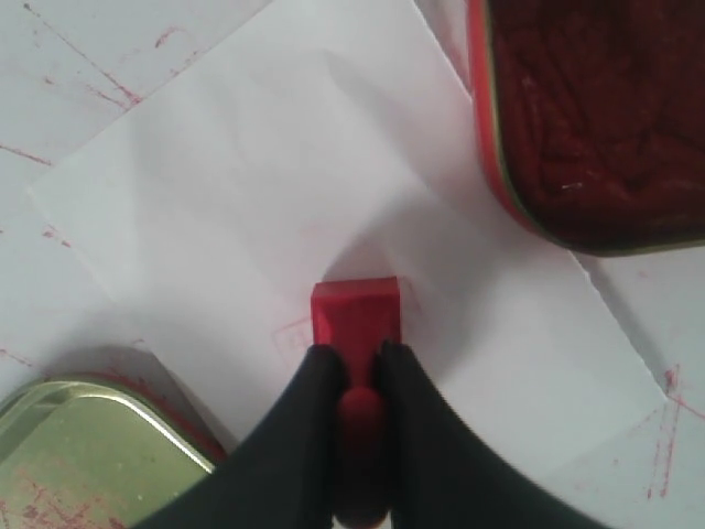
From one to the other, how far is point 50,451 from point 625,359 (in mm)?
137

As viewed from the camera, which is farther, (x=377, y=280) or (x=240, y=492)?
(x=377, y=280)

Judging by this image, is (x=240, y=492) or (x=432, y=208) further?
(x=432, y=208)

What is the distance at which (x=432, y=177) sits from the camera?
119 millimetres

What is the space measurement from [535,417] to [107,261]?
0.347ft

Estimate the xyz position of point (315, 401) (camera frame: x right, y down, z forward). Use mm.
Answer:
(-6, 27, 90)

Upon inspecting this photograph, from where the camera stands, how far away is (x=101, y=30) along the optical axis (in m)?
0.111

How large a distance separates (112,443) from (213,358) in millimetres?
32

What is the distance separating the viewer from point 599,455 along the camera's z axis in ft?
0.437

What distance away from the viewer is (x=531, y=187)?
117 millimetres

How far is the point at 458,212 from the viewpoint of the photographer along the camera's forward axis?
120 millimetres

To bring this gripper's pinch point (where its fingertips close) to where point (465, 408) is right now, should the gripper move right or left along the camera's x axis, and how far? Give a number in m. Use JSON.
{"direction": "right", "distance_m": 0.026}

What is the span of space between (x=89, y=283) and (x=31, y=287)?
13 millimetres

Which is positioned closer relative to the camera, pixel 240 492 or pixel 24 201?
pixel 240 492

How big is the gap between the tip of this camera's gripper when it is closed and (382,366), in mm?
17

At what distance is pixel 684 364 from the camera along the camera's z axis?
0.128 meters

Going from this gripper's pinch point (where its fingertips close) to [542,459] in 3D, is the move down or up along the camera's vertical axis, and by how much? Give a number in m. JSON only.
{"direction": "down", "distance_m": 0.022}

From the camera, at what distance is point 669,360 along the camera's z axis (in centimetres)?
12.8

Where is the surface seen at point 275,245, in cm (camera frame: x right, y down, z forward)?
(-1.7, 0.1, 12.1)

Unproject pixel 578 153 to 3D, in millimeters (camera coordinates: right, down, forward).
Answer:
(48, -18, 115)

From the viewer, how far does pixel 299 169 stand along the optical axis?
4.62 inches

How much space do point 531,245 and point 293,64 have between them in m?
0.065

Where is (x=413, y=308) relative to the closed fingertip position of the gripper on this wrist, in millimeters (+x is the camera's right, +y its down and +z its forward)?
(13, -16, 5)

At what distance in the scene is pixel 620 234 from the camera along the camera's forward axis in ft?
0.390
